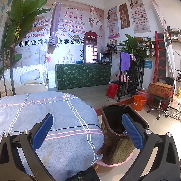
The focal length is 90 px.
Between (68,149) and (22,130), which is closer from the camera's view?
(68,149)

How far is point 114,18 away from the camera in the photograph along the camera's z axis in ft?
7.595

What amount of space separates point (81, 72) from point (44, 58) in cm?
123.7

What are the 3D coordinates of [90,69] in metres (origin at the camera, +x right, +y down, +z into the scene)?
(0.004, -0.640, 2.596)

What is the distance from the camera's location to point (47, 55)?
222.2 centimetres

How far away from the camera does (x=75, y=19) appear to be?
2.248 metres

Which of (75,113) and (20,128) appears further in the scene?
(75,113)

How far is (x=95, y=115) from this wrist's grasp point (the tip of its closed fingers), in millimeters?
237

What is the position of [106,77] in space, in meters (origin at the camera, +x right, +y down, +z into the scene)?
(0.580, -0.461, 2.961)

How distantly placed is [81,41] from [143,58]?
2042mm

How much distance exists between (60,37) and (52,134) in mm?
2843

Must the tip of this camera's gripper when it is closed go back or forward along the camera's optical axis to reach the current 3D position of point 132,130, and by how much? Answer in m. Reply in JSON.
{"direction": "back", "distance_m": 0.051}

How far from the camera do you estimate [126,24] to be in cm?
201.5

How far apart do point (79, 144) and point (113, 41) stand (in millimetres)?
3181

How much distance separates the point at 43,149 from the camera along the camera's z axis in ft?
0.544

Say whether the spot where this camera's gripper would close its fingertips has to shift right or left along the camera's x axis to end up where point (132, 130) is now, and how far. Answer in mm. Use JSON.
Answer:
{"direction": "right", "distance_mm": 48}

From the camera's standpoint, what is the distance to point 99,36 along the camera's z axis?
9.423 ft

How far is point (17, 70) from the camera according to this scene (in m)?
1.353

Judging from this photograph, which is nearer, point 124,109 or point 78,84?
point 124,109

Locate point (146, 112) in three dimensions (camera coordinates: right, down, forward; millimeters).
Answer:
(1142, 446, 1434)

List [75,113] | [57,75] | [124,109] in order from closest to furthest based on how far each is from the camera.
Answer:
[75,113] → [124,109] → [57,75]

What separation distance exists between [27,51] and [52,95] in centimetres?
239.4

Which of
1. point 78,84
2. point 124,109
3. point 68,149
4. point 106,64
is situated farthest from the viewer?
point 106,64

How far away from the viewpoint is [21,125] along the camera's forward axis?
0.765 feet

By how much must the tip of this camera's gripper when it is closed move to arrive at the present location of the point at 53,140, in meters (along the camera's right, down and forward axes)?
(-0.106, 0.110, 0.072)

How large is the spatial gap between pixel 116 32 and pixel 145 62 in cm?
153.0

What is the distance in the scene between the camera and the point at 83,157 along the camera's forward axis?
0.172 metres
